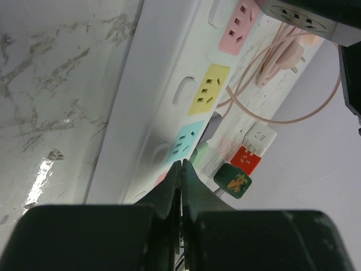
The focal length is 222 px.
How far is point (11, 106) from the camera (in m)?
0.084
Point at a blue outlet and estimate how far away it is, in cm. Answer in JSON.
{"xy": [182, 144], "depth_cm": 15.6}
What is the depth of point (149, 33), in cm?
10.1
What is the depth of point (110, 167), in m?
0.132
